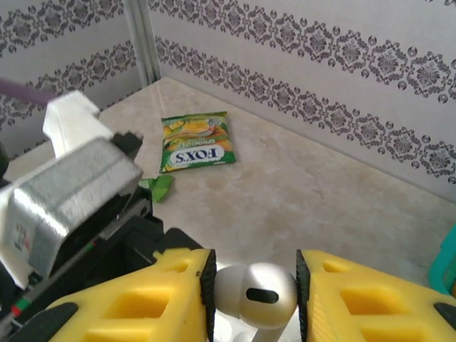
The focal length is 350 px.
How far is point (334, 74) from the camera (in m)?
0.589
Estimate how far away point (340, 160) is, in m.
0.652
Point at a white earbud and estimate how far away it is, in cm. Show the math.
Pixel: (259, 300)
Opposite edges: (216, 303), (297, 303)
Span in pixels = 297 - 216 = 81 px
True span: about 2.0 cm
Distance = focal length * true span / span in pixels = 350 * 2.0 / 81 = 8.6 cm
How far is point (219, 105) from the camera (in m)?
0.790
